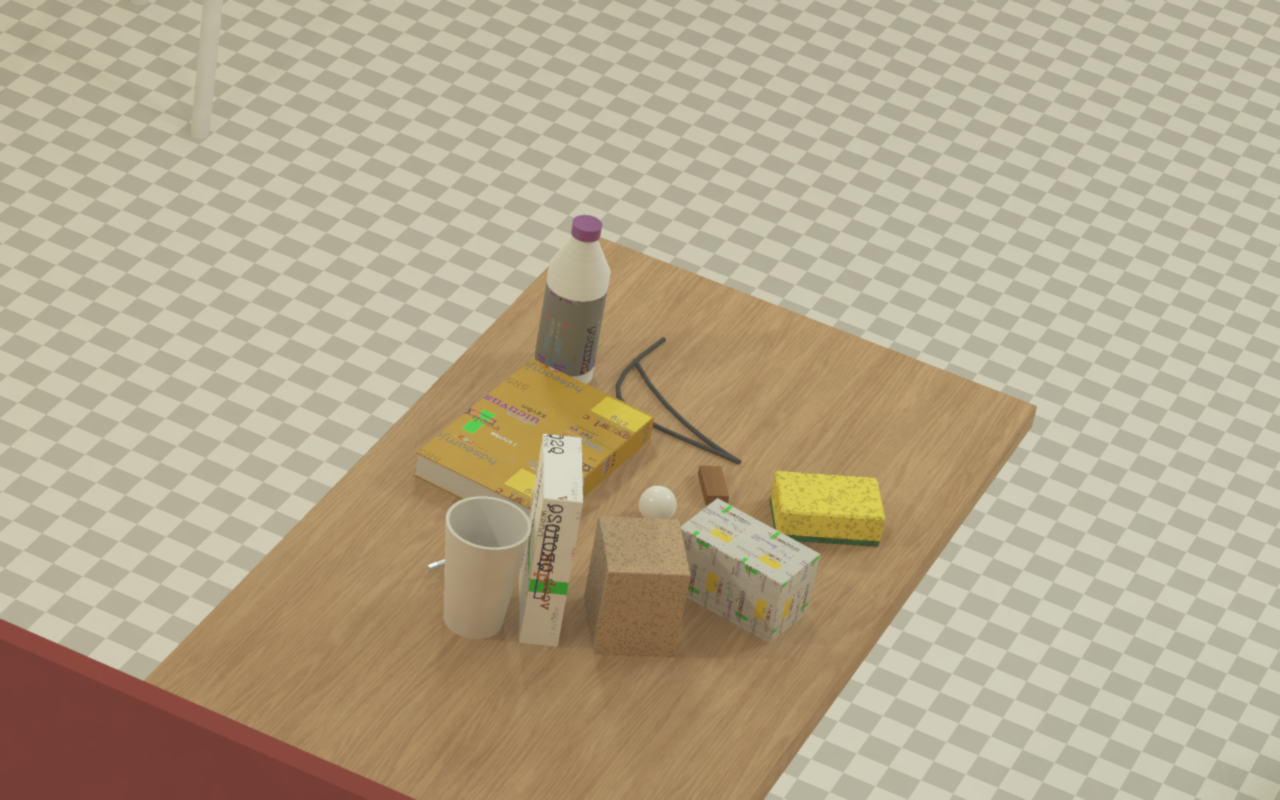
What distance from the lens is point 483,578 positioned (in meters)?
3.628

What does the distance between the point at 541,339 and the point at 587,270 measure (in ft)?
0.331

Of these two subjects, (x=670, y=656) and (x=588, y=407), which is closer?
(x=670, y=656)

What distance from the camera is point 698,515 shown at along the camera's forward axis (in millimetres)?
3763

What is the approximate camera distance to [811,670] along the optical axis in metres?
3.715

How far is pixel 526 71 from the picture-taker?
20.172ft

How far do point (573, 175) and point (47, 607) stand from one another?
51.73 inches

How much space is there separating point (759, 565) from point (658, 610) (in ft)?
0.373

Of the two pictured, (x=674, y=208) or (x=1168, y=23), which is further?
(x=1168, y=23)

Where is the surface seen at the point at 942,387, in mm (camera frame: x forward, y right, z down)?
(4124, 312, -13)

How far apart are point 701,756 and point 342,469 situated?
1.740m

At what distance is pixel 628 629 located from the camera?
367.3cm

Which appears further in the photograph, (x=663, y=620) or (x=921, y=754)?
(x=921, y=754)

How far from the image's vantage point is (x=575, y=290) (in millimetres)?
3953

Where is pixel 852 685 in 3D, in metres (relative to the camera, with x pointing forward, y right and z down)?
(5.050, 0.269, 0.361)

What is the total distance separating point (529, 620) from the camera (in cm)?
366.7

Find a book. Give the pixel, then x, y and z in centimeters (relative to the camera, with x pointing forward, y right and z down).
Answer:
[515,430], at (390.4, -12.2, 3.0)

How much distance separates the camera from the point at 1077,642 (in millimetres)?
5191
